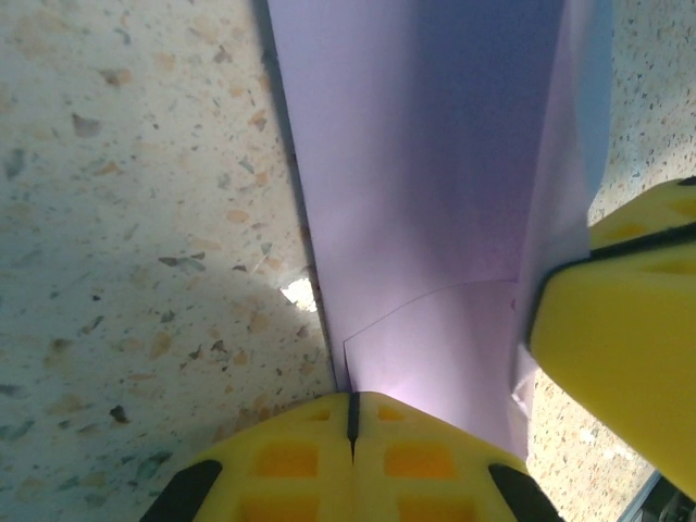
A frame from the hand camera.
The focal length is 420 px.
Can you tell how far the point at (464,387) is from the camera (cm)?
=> 11.3 cm.
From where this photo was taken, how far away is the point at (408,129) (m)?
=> 0.082 m.
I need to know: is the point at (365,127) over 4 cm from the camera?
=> Yes.
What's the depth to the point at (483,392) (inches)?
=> 4.6 in.
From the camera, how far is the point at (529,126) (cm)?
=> 9.8 cm.
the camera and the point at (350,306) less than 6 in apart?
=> Yes.
